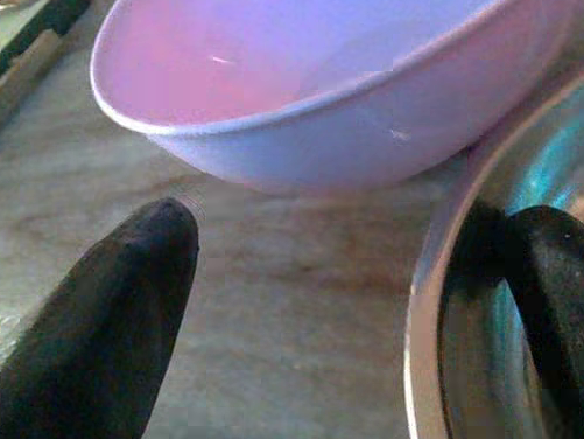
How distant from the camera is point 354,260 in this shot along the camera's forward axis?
139mm

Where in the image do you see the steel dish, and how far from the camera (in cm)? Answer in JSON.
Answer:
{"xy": [471, 354], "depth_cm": 8.5}

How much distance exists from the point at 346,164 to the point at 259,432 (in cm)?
7.3

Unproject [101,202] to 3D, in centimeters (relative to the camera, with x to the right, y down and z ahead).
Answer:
(-8.6, -0.8, 21.9)

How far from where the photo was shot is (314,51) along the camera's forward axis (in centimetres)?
18.1

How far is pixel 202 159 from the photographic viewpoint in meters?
0.105

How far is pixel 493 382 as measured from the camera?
0.280ft

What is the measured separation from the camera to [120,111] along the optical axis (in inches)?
4.59

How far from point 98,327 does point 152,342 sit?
15 millimetres

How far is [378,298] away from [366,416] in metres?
0.030

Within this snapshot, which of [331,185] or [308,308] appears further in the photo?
[308,308]

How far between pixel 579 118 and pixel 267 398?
0.101 meters

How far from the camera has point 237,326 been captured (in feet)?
0.476

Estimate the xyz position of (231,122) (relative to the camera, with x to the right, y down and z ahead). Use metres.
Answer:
(-0.011, -0.018, 0.086)

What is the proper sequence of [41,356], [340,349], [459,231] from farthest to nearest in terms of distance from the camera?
[340,349] → [459,231] → [41,356]

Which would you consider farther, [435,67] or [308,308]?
[308,308]

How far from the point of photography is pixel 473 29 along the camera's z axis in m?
0.072

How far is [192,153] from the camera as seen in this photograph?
0.103 metres
